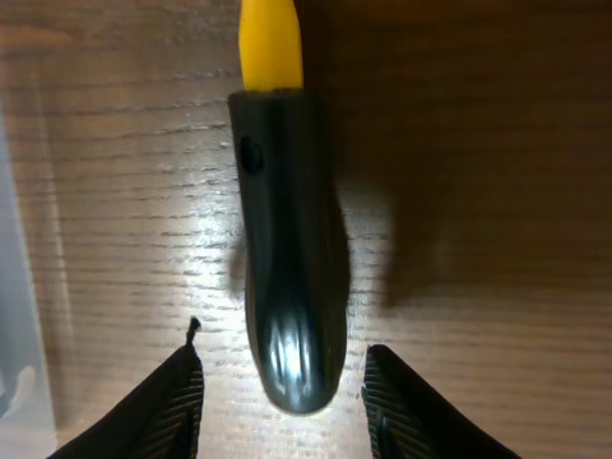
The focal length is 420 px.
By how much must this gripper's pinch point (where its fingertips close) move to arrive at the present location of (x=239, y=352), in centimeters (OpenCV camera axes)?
(-1.4, 0.1, 2.5)

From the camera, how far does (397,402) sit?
7.7 cm

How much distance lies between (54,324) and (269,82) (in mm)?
102

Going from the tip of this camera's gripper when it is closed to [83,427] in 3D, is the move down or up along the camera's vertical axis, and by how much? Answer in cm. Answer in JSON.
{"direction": "down", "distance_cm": 3.7}

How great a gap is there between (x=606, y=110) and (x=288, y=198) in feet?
0.213

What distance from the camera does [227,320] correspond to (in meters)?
0.115

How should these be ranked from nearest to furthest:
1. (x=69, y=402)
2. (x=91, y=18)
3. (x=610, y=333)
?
1. (x=91, y=18)
2. (x=610, y=333)
3. (x=69, y=402)

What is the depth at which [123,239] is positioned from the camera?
107 millimetres

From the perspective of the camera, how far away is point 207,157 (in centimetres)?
9.5

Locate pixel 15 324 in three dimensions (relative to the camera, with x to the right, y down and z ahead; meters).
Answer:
(-0.090, 0.030, 0.123)

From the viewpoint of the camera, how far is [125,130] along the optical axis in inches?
3.72

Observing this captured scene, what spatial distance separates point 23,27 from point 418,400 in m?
0.111

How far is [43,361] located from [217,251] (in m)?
0.077

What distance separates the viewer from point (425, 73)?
3.32 inches

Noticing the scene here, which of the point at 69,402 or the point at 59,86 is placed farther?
the point at 69,402

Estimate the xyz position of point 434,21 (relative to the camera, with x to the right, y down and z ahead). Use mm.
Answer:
(24, -40, 80)

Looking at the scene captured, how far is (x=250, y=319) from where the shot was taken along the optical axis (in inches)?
3.65

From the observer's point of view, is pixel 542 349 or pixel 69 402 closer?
pixel 542 349

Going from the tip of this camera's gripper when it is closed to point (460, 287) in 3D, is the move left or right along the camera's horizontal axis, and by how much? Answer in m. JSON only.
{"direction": "right", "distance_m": 0.044}

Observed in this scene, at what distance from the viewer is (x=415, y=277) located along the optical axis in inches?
4.09

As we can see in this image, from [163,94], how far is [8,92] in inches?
1.53

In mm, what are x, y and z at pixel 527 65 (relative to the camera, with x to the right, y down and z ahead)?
(43, -32, 82)

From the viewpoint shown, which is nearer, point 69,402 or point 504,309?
point 504,309

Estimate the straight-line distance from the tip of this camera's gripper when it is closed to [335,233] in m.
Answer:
0.036

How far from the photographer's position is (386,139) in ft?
0.296

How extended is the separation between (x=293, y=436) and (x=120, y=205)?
0.089 m

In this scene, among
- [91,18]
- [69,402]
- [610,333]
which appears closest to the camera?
[91,18]
